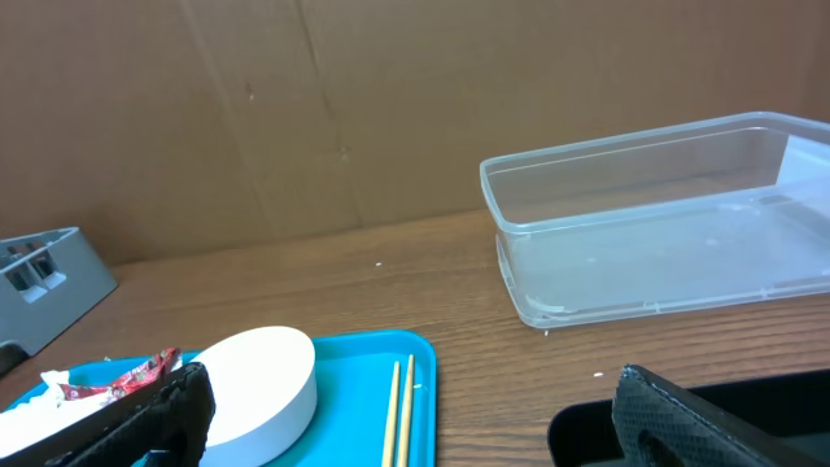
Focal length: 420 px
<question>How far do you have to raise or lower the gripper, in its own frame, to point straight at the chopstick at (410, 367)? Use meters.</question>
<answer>0.180 down</answer>
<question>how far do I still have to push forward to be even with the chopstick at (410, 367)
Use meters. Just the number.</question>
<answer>0.203</answer>
